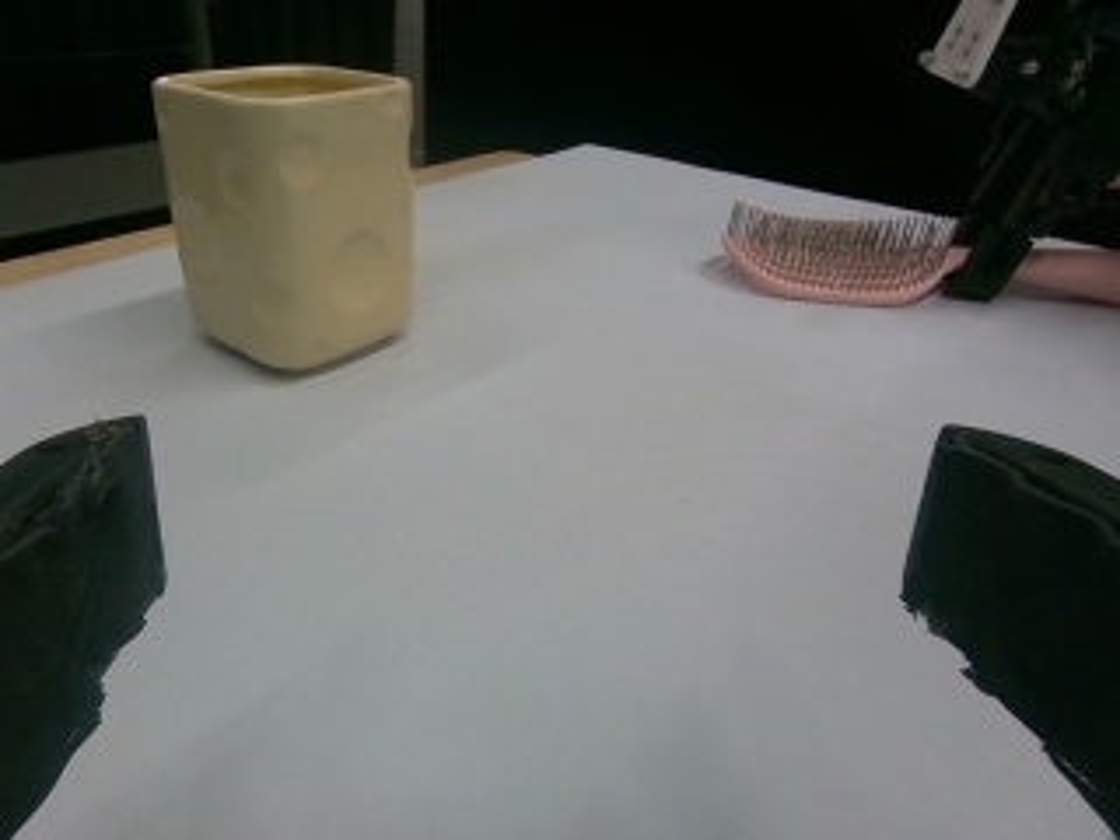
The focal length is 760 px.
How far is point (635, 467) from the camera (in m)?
0.272
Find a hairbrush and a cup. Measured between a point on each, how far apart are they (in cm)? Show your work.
Hairbrush: at (827, 257), depth ≈ 42.5 cm
Cup: at (288, 211), depth ≈ 27.7 cm
Difference across the image ≈ 27.0 cm
Depth difference = 42.5 - 27.7 = 14.8 cm
Total distance = sqrt(difference across the image^2 + depth difference^2) = sqrt(27.0^2 + 14.8^2) = 30.8 cm
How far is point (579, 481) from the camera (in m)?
0.262
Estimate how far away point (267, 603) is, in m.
0.208
